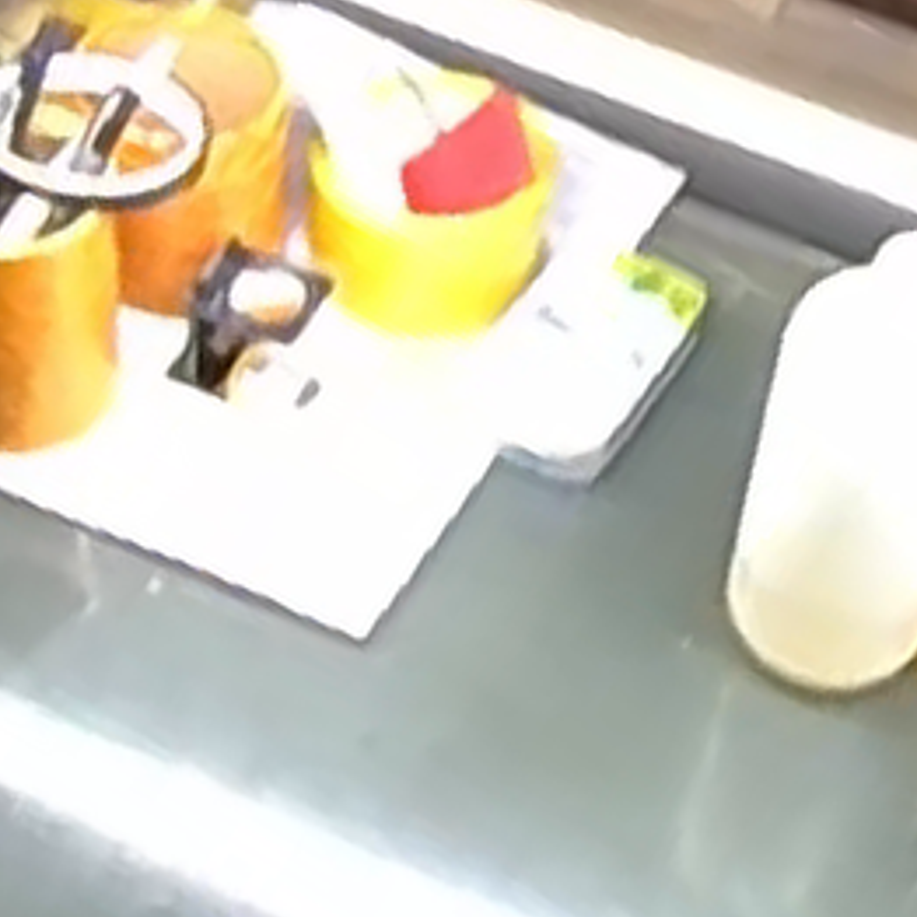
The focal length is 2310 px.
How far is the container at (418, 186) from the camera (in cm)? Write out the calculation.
Edges: (432, 66), (432, 338)
Real size ≈ 10.8 cm
Apparent size = 338 - 66 = 272 px
Distance from the camera = focal length × real size / apparent size = 2310 × 10.8 / 272 = 91.7 cm
